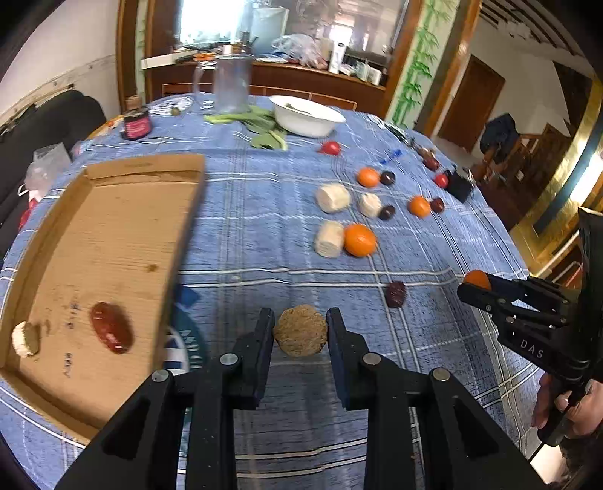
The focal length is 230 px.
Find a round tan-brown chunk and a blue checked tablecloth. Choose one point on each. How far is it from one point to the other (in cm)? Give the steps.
Round tan-brown chunk: at (300, 337), depth ≈ 10.5 cm
Blue checked tablecloth: at (264, 234), depth ≈ 23.5 cm
Gap in the image plane ≈ 7.1 cm
Depth gap = 23.5 − 10.5 = 13.0 cm
Distance = √(gap in the image plane² + depth gap²) = √(7.1² + 13.0²) = 14.8 cm
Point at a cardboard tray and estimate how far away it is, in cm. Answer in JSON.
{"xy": [113, 226], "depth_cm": 20.0}
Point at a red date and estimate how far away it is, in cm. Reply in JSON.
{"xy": [111, 327], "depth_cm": 12.2}
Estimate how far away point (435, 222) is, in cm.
31.7
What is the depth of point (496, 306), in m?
0.131
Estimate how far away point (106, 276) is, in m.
0.163
